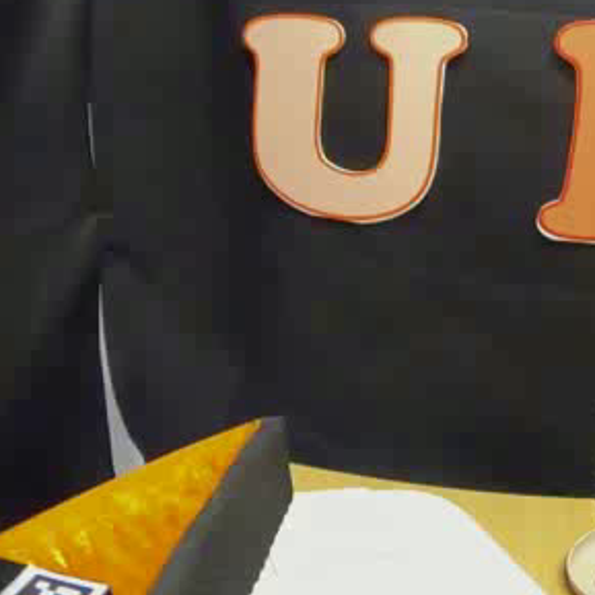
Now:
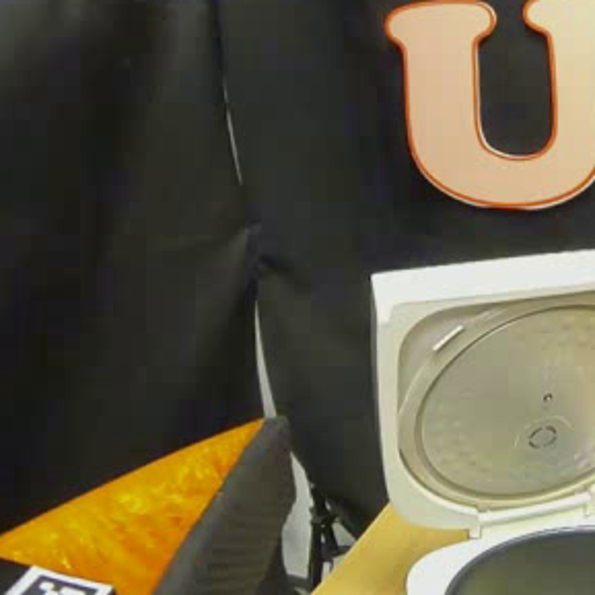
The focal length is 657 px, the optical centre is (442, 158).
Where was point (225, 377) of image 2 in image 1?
[65, 356]
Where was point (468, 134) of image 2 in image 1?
[308, 146]
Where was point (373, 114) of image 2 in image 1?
[225, 117]
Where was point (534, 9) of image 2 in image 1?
[380, 32]
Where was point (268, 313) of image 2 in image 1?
[112, 299]
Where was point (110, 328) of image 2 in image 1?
out of view
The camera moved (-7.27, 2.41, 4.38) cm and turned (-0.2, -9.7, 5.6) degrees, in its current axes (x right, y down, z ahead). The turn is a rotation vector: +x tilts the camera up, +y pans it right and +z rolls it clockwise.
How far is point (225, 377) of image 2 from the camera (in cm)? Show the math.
Same point in image 1: (65, 356)
Lens distortion: too large to triangulate
Depth: about 90.7 cm
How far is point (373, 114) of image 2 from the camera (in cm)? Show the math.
Same point in image 1: (225, 117)
Lens distortion: too large to triangulate
Depth: about 93.1 cm
